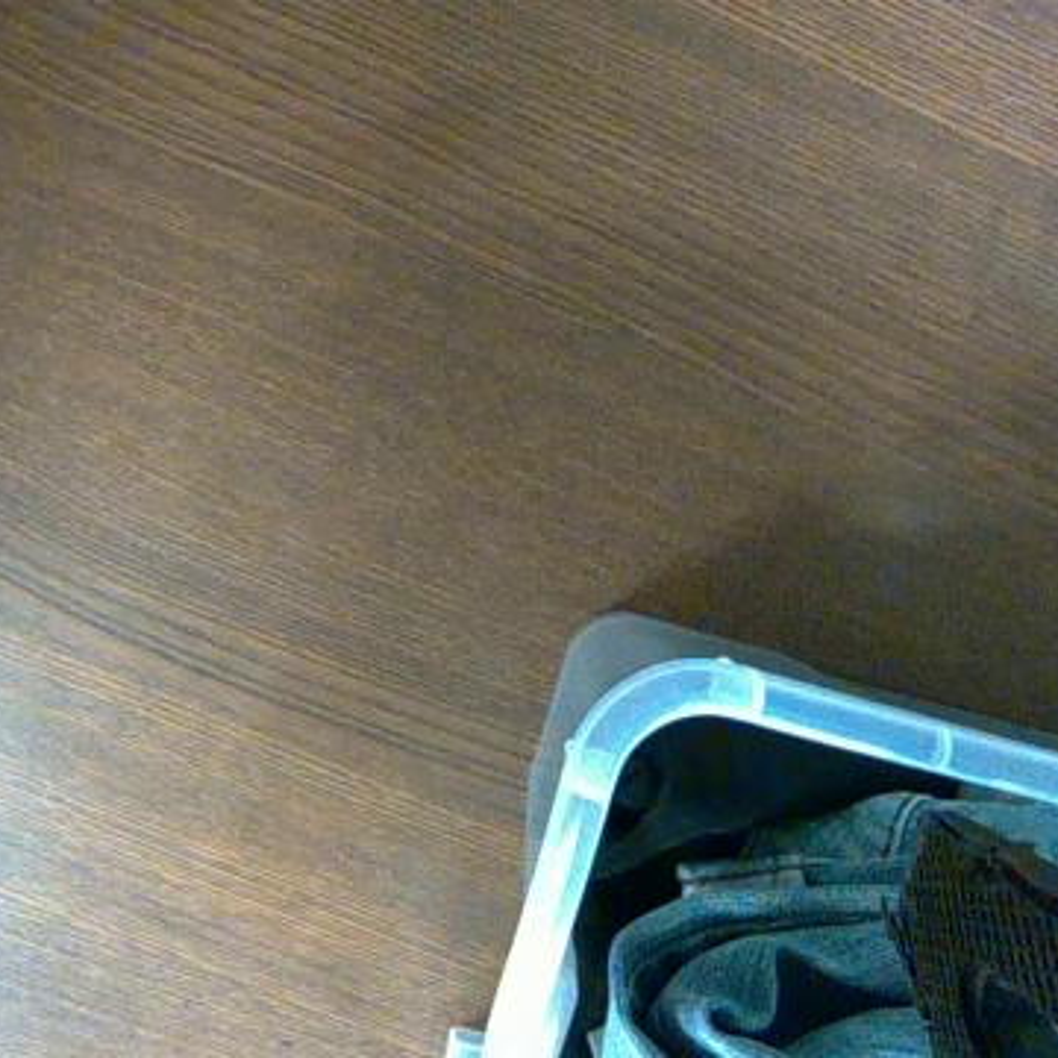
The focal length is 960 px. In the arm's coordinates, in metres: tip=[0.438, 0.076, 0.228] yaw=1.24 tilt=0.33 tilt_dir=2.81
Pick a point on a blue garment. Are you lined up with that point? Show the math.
Blue garment: at (756, 971)
Spot straight below the gripper: (448, 542)
Offset right in the image ~ 0.070 m
Offset up in the image ~ -0.077 m
Image right, in the arm's axes = (cos(yaw), sin(yaw)) = (cos(1.24), sin(1.24)) = (0.325, 0.946)
Image up, in the arm's axes = (-sin(yaw), cos(yaw)) = (-0.946, 0.325)
Move = offset right * image right + offset up * image up = 0.070 * (0.325, 0.946) + (-0.077) * (-0.946, 0.325) = (0.096, 0.041) m
Goal = tip + move = (0.438, 0.076) + (0.096, 0.041) = (0.534, 0.117) m
Distance to move = sqrt(0.096**2 + 0.041**2) = 0.104 m
Lined up (within 0.02 m)? 0.104 >= 0.02, so no
